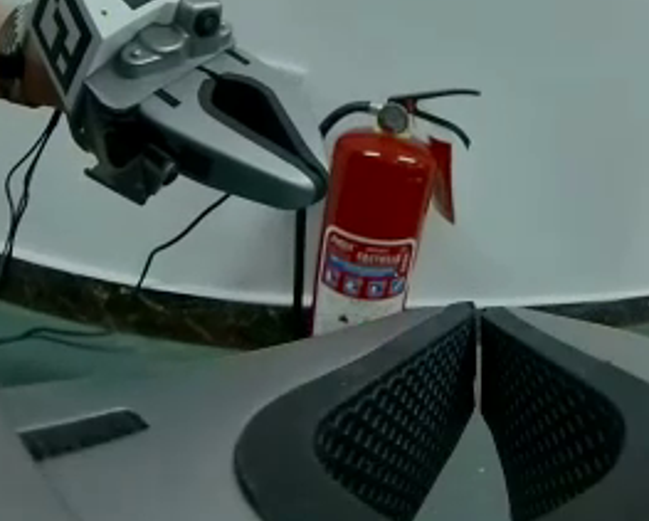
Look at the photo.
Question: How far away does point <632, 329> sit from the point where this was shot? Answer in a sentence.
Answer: I'd say 78.0 centimetres.

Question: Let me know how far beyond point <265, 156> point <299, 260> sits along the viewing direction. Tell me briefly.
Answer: Around 37.7 centimetres, I think.

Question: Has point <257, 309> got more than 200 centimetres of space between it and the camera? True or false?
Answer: false

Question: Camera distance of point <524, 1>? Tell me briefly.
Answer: About 40.3 centimetres from the camera.

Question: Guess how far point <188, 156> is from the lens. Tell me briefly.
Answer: Approximately 20.9 centimetres.

